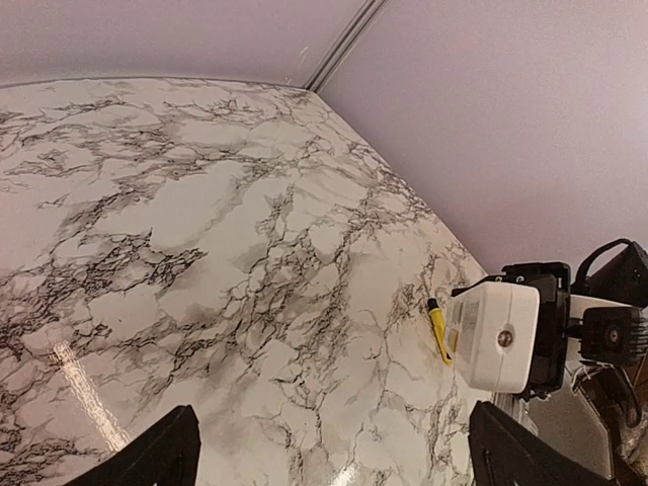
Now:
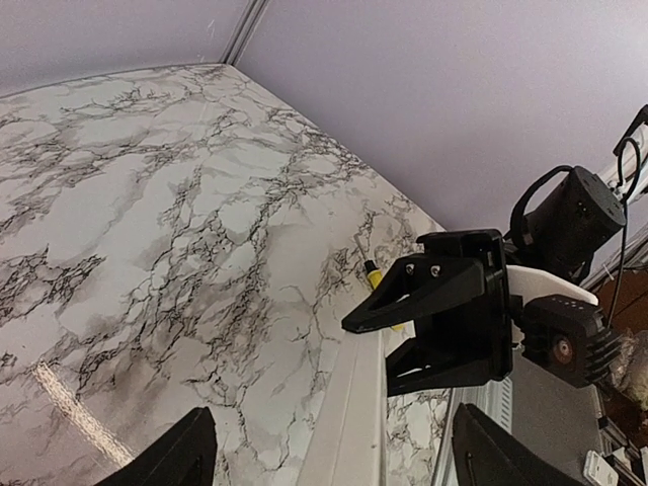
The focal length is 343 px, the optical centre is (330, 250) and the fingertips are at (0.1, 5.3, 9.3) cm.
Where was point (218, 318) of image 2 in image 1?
[305, 327]
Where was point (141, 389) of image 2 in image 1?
[232, 380]
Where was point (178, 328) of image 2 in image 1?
[271, 330]
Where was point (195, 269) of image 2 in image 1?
[288, 280]
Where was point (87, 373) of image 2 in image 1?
[183, 357]
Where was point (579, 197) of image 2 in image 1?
[636, 266]
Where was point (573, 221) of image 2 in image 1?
[628, 284]
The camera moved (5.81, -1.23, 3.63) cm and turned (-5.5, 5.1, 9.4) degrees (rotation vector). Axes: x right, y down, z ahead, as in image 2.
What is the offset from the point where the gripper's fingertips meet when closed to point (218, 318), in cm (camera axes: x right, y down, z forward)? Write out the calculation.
Match in image 1: (305, 327)
Lens distortion: too large to triangulate
Estimated depth ≈ 29.3 cm
Right of the camera ≈ -10.1 cm
Down from the camera ≈ 6.1 cm
From the fingertips = (right, down, depth) − fingertips = (-10.1, 6.1, 29.3) − (0.1, 5.3, 9.3) = (-10.2, 0.8, 20.0) cm
Between the fingers? no
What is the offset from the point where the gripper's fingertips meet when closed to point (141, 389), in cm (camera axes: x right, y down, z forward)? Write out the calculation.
Match in image 1: (232, 380)
Lens distortion: too large to triangulate
Estimated depth ≈ 21.4 cm
Right of the camera ≈ -14.0 cm
Down from the camera ≈ 10.3 cm
From the fingertips = (right, down, depth) − fingertips = (-14.0, 10.3, 21.4) − (0.1, 5.3, 9.3) = (-14.1, 5.0, 12.1) cm
Between the fingers? no
